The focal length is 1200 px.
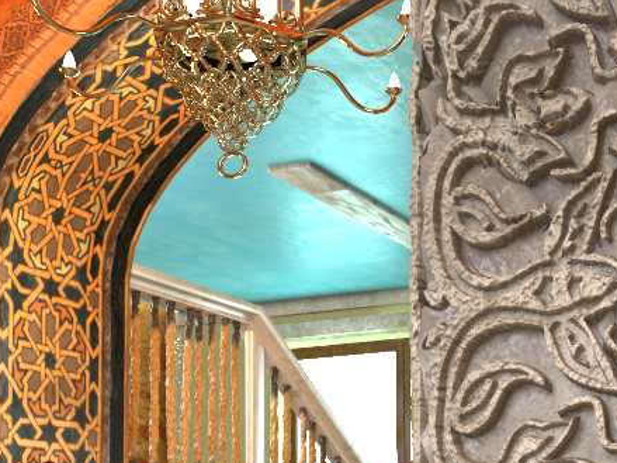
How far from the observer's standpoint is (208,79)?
412cm

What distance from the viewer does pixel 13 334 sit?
240 inches

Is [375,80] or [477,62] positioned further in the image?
[375,80]

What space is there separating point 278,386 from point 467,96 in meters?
7.29

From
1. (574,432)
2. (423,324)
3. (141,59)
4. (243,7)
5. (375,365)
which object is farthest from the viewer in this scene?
(375,365)

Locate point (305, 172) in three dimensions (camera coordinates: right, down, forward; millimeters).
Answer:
(-24, -432, 9599)

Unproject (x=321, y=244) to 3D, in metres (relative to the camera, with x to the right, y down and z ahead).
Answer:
(0.10, 0.12, 11.77)

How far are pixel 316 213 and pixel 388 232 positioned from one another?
2.45ft

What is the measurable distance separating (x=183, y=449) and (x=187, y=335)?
67 cm

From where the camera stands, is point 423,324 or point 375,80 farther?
point 375,80

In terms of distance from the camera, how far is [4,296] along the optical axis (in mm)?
6085

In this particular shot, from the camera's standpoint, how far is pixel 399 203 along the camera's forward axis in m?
10.4

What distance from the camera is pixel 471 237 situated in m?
1.08

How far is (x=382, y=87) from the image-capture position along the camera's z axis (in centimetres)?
804

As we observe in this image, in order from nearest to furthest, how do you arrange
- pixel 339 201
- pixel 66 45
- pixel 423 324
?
pixel 423 324 < pixel 66 45 < pixel 339 201

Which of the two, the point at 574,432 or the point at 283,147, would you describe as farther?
the point at 283,147

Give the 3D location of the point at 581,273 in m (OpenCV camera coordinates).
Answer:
(0.23, 0.03, 1.03)

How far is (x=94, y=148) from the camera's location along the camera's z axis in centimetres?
642

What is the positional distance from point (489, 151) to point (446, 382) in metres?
0.21

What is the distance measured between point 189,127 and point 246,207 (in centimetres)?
399

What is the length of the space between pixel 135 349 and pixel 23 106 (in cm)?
156

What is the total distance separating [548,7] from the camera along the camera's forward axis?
1118 mm

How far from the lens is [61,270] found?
21.1 feet
